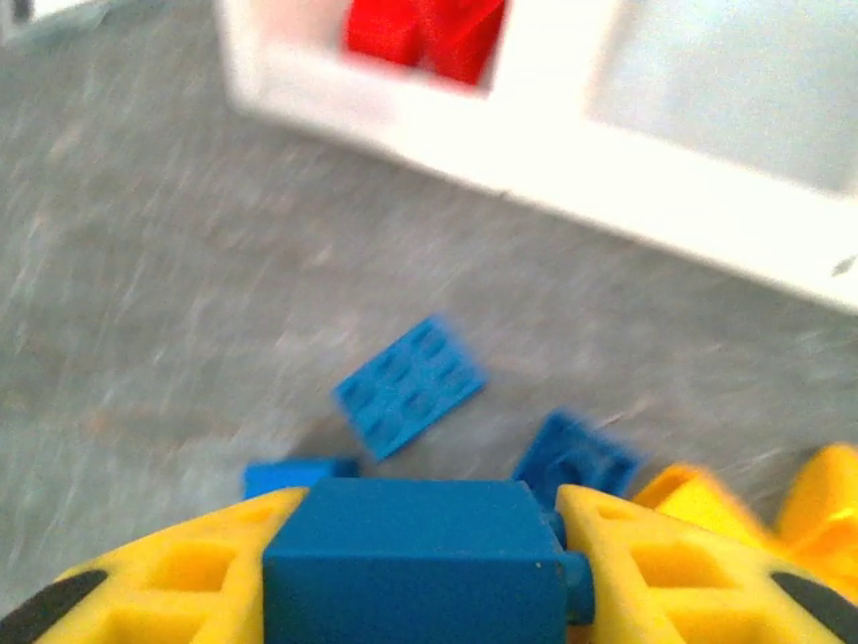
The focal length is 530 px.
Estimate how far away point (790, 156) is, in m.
0.20
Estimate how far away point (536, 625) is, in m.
0.07
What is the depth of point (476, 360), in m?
0.20
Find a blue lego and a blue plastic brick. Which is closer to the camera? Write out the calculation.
Blue lego: at (380, 560), depth ≈ 6.6 cm
Blue plastic brick: at (418, 379), depth ≈ 18.8 cm
Depths: 6.6 < 18.8
Closer: blue lego
